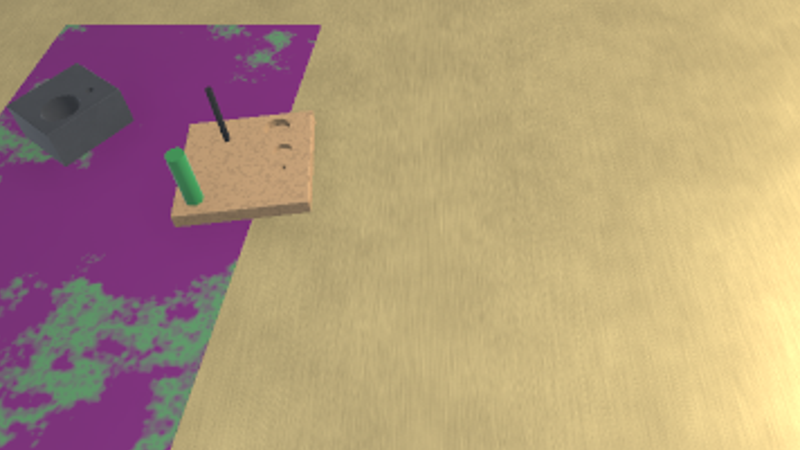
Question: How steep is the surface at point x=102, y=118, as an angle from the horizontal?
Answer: ~89 deg

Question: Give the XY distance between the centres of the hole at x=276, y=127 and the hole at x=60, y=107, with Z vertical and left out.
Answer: ~0.182 meters

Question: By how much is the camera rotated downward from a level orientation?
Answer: ~49 deg

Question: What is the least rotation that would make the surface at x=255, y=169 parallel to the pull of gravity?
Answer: ~90 deg

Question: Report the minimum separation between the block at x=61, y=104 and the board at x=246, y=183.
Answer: ~0.064 meters

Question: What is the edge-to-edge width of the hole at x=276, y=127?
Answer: ~0.021 meters

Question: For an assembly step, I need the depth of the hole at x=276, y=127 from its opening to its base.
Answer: ~0.008 meters

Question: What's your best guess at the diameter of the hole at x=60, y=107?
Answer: ~0.033 meters

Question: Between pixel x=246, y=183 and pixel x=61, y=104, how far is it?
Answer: ~0.197 meters

